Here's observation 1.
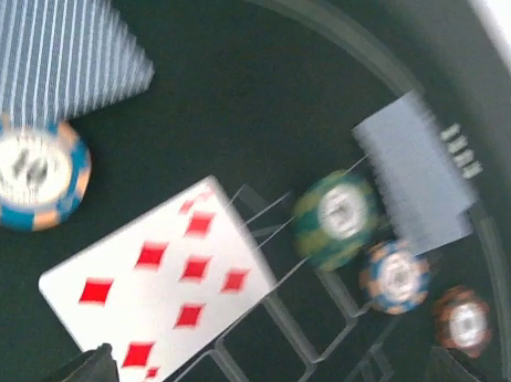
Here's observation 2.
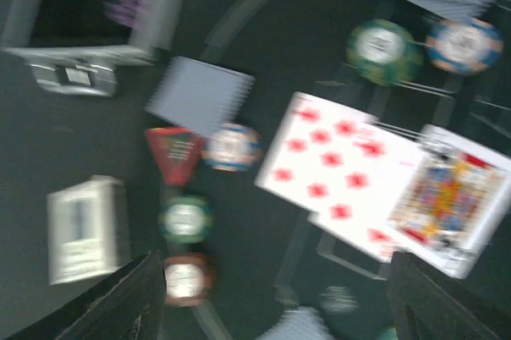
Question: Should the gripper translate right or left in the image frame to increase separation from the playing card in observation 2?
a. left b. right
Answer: a

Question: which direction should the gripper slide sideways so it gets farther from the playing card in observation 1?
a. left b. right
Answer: b

